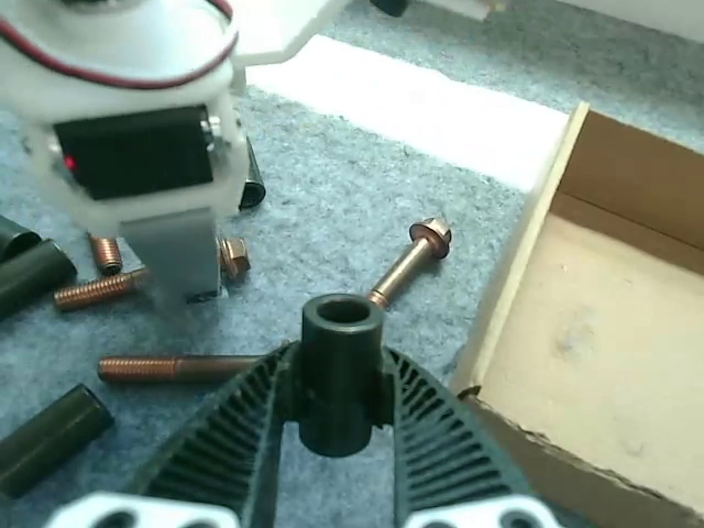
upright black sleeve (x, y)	(x=341, y=380)
